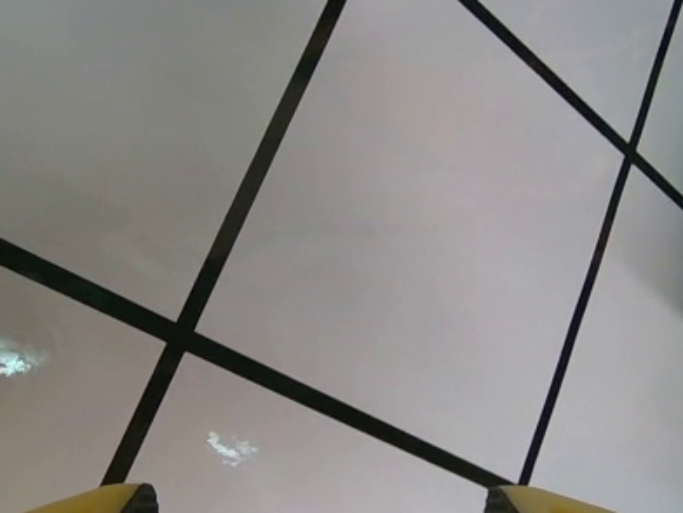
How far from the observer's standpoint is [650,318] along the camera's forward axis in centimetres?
20.4

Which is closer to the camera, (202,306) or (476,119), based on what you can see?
(202,306)

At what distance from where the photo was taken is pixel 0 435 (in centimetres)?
10.9

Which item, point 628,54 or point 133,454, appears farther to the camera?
point 628,54

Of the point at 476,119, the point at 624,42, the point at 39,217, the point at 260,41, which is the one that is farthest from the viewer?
the point at 624,42

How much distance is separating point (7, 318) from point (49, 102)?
1.44 inches

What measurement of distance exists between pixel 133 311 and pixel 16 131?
36mm

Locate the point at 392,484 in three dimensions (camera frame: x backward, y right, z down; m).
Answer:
(-0.152, 0.011, 0.050)

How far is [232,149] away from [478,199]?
6.4 centimetres

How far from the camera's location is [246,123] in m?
0.134

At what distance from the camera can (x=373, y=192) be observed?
150 mm

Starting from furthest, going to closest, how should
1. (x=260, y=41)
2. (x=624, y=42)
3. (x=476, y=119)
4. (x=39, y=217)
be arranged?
(x=624, y=42), (x=476, y=119), (x=260, y=41), (x=39, y=217)

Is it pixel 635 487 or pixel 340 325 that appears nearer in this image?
pixel 340 325

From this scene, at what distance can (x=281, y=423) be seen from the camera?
0.450 ft

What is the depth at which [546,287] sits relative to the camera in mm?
180

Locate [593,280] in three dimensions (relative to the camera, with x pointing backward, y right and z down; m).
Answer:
(-0.190, 0.068, 0.006)

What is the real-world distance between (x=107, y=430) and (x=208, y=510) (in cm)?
2.6

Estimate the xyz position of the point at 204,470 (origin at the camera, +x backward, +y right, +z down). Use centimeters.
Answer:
(-12.8, -2.6, 4.0)

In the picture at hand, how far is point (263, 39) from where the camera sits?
13.6 centimetres

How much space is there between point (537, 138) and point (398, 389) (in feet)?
0.245

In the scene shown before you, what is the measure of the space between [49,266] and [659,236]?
0.171 metres

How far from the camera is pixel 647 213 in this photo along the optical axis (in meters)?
0.204

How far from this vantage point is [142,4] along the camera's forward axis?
12.3 cm
